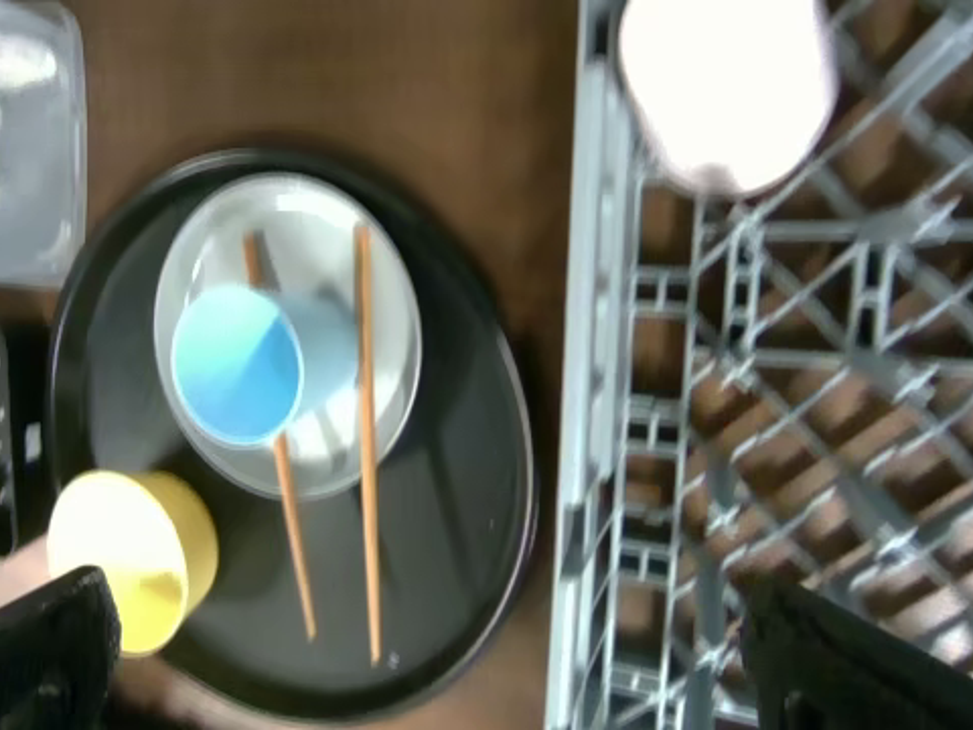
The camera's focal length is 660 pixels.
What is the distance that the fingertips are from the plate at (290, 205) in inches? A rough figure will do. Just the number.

13

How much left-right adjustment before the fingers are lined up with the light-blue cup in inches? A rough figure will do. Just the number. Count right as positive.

-3

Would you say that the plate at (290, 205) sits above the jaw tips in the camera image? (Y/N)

Y

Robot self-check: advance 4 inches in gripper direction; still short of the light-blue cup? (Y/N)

Y

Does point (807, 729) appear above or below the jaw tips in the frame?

below

